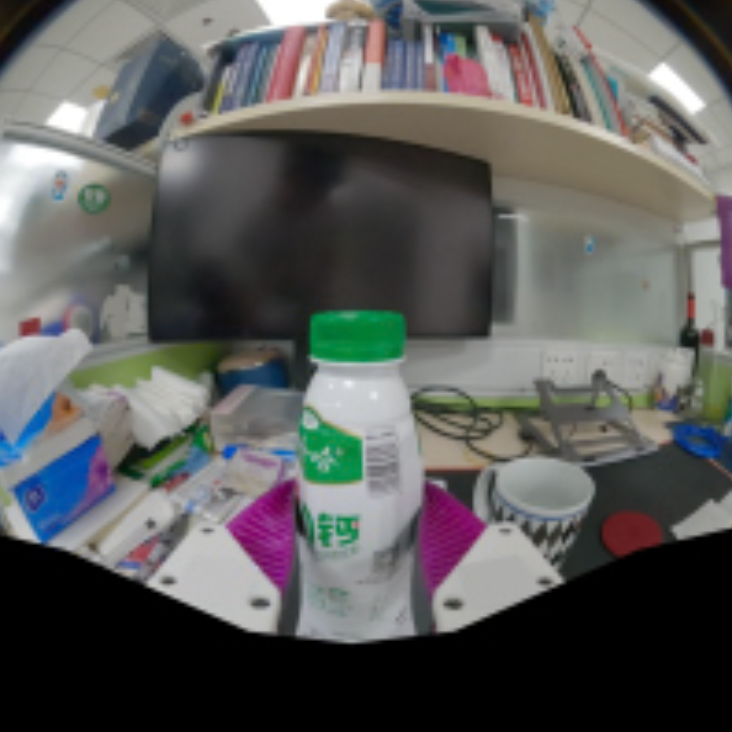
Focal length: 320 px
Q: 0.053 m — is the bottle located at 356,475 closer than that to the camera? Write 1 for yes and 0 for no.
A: 0
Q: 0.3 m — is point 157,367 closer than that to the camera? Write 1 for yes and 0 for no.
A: 0
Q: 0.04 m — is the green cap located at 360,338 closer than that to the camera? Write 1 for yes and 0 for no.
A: 0
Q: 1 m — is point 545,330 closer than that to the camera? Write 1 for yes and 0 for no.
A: 1
